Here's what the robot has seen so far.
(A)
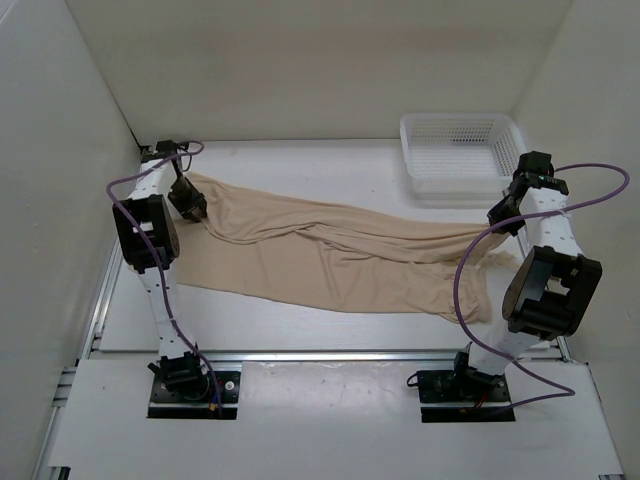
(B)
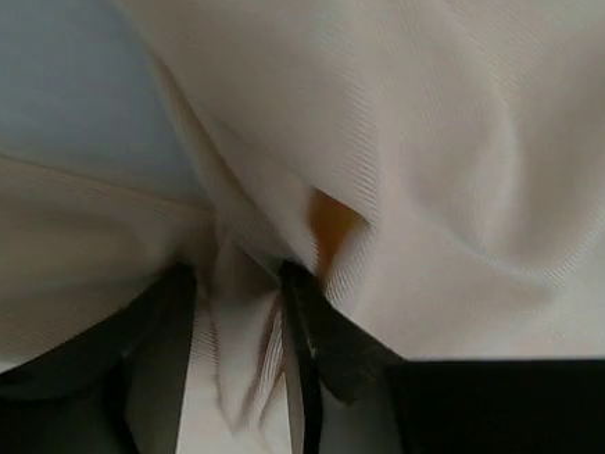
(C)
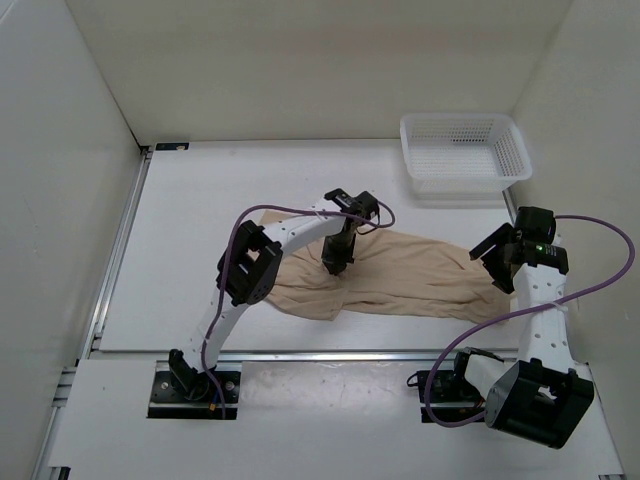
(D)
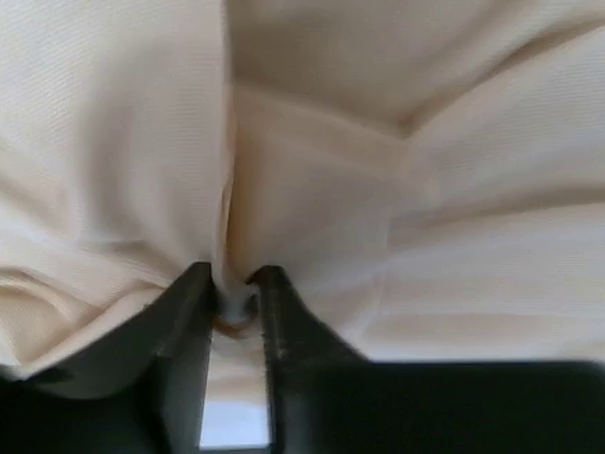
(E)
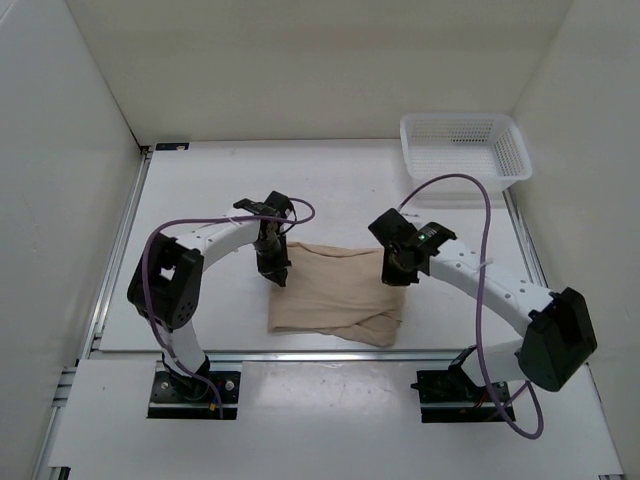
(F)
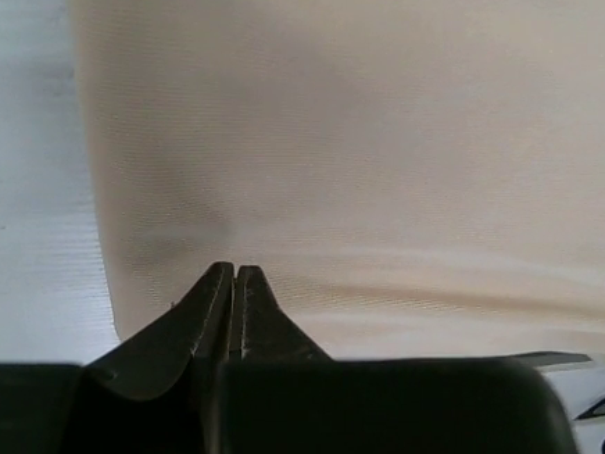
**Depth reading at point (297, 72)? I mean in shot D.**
The depth is 13.3 centimeters.

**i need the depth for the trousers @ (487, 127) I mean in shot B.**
Depth: 12.7 centimeters.

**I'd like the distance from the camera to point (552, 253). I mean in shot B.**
That's 14.9 centimeters.

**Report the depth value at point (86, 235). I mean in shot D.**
Estimated at 15.7 centimeters.

